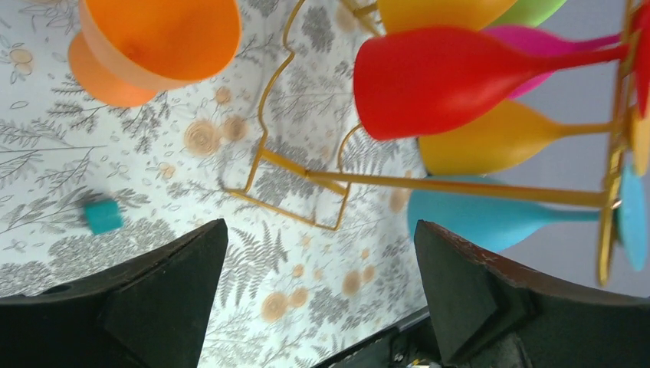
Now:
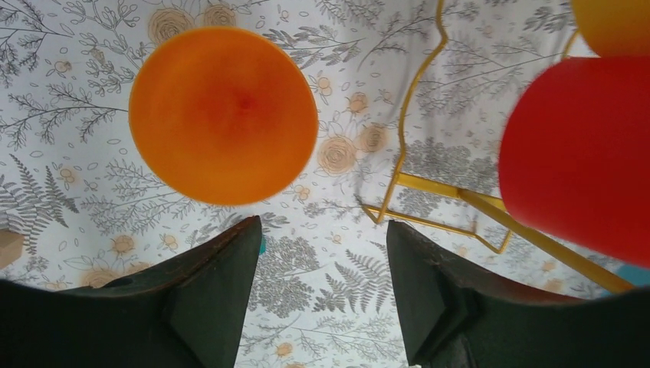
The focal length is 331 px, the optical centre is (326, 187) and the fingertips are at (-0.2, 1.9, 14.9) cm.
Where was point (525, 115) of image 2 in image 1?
[362, 64]
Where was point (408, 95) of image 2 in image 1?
[263, 96]
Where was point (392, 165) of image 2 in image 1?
[250, 154]
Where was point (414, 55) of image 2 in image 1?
[266, 69]
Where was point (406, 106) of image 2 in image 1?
[262, 105]
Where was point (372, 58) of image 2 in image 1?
[235, 62]
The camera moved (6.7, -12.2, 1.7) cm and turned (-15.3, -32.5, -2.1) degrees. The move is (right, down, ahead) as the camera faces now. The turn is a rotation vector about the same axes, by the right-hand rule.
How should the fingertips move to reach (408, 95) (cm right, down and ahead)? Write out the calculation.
Same point in image 1: (263, 96)
Lens distortion: small
With the camera's turn undone = (263, 96) rotated by (15.3, 32.5, 2.1) degrees = (470, -20)
Parallax in y = -20 - 95 = -115 px
Pixels from centre = -20 - 187 = -207 px
Depth = (focal length · move down - pixels from centre · move ahead) / parallax = (331 · (-12.2) - (-207) · 1.7) / (-115) = (-4038.2 - (-351.9)) / (-115) = -3686.3 / (-115) = 32.1 cm
Right of the camera = (x - centre x) · depth / focal length = (408 - 326) · 32.1 / 331 = 8.0 cm
Down from the camera = (y - centre y) · depth / focal length = (95 - 187) · 32.1 / 331 = -8.9 cm
From the fingertips = (right, down, depth) - fingertips = (8.0, -8.9, 32.1) - (-0.2, 1.9, 14.9) = (8.2, -10.8, 17.2) cm
Is that point where the fingertips would close? no
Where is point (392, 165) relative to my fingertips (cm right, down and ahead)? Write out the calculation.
Same point in image 1: (250, 154)
Lens distortion: small
With the camera's turn undone = (250, 154) rotated by (15.3, 32.5, 2.1) degrees = (450, 55)
Parallax in y = 55 - 165 = -110 px
Pixels from centre = 55 - 187 = -132 px
Depth = (focal length · move down - pixels from centre · move ahead) / parallax = (331 · (-12.2) - (-132) · 1.7) / (-110) = (-4038.2 - (-224.4)) / (-110) = -3813.8 / (-110) = 34.7 cm
Right of the camera = (x - centre x) · depth / focal length = (392 - 326) · 34.7 / 331 = 6.9 cm
Down from the camera = (y - centre y) · depth / focal length = (165 - 187) · 34.7 / 331 = -2.3 cm
From the fingertips = (right, down, depth) - fingertips = (6.9, -2.3, 34.7) - (-0.2, 1.9, 14.9) = (7.1, -4.2, 19.8) cm
Is that point where the fingertips would close? no
